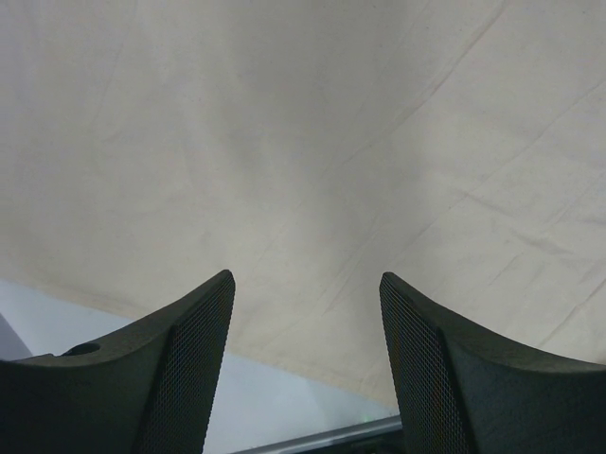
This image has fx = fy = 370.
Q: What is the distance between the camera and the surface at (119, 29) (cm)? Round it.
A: 22
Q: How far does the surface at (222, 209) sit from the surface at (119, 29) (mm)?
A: 128
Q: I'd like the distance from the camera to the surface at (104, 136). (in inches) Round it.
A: 10
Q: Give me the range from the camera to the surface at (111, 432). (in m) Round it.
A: 0.06
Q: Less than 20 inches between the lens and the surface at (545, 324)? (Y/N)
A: Y
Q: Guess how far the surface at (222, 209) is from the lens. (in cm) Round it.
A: 27
